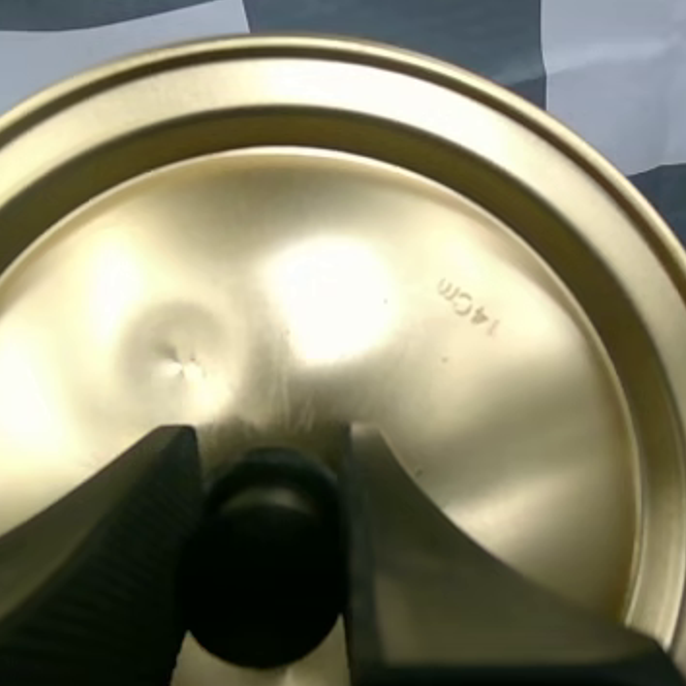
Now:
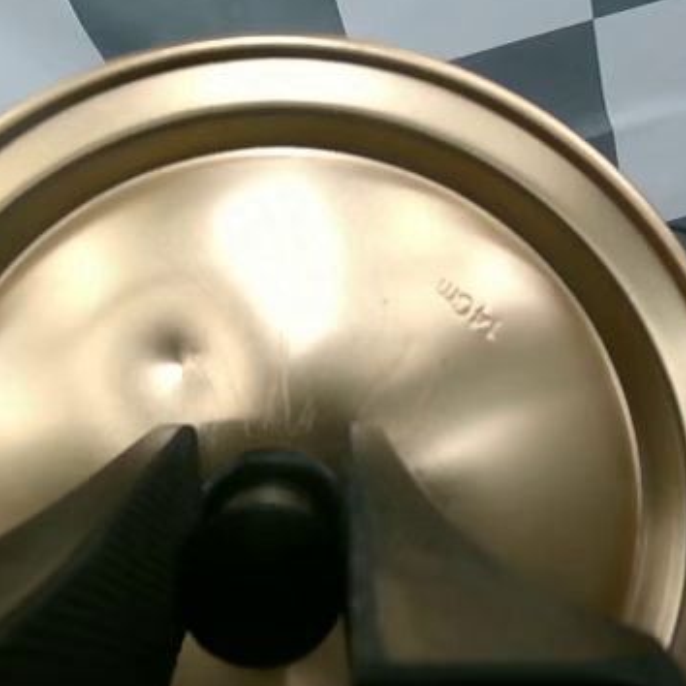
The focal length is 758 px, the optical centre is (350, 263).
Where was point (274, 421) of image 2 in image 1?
moved
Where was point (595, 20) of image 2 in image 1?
out of view
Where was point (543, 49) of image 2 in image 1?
out of view
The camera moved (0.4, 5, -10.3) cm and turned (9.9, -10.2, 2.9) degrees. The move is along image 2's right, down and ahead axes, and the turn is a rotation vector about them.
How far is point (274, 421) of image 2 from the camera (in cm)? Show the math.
Match in image 1: it moved, so can't triangulate
Depth ~ 14.3 cm
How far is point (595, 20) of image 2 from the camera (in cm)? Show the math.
Match in image 1: out of view, so can't triangulate
Depth ~ 49.1 cm
